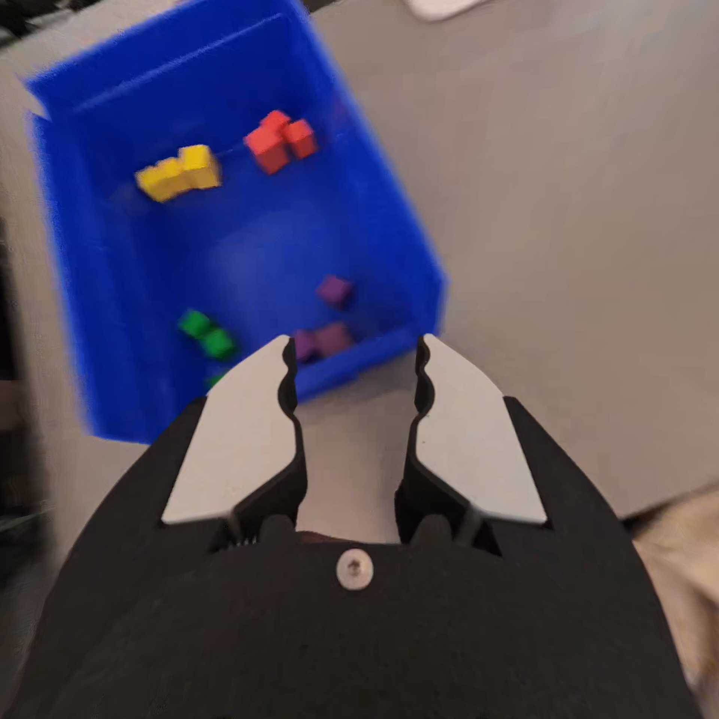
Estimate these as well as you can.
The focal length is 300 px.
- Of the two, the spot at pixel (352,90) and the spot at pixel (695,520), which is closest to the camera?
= spot at pixel (695,520)
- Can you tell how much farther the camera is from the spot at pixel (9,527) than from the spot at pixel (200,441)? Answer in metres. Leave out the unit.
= 0.963
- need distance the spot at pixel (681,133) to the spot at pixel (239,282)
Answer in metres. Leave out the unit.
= 0.414
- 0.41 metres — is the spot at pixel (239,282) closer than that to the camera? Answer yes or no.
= Yes.
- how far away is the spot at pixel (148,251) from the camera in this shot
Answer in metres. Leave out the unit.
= 0.279
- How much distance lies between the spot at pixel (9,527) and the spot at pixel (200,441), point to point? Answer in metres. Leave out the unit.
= 1.610
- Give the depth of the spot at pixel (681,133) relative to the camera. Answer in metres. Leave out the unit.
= 0.262
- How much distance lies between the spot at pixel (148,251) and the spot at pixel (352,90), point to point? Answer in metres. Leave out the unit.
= 0.265
